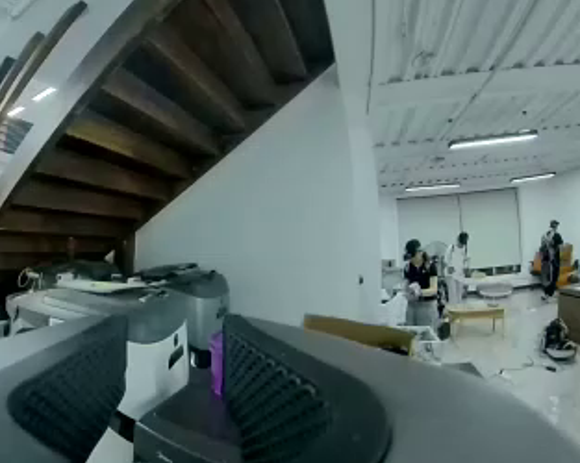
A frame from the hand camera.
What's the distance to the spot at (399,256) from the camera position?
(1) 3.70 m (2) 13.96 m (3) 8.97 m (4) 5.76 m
4
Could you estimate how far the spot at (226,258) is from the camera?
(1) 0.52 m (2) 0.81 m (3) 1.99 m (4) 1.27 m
3
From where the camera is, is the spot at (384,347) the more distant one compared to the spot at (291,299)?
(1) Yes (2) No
2
